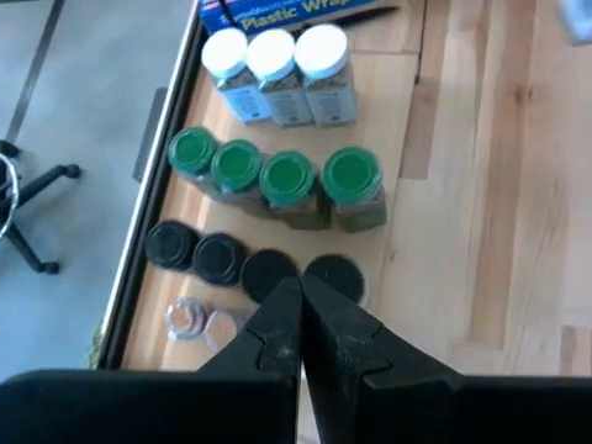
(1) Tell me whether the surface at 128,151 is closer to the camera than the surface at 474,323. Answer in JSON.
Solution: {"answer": false}
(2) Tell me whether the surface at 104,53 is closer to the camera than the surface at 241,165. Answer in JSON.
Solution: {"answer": false}
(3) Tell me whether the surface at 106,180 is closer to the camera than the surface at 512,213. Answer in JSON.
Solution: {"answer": false}
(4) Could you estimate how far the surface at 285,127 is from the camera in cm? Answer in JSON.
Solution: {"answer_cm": 44.6}
